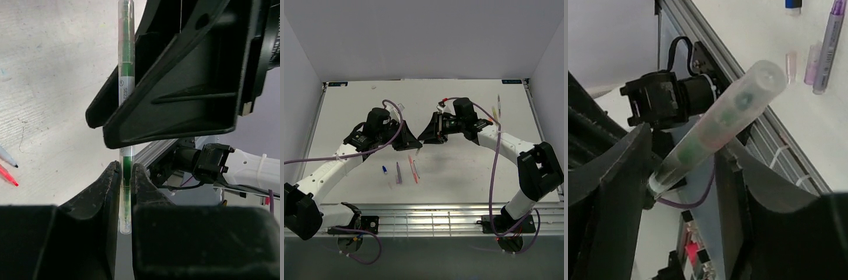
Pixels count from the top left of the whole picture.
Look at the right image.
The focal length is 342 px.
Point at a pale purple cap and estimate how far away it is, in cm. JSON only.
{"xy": [811, 63], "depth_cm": 33.1}
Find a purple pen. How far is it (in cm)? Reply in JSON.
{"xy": [829, 40], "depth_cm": 29.9}
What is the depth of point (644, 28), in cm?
81.3
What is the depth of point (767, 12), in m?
0.394
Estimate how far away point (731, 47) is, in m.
0.500
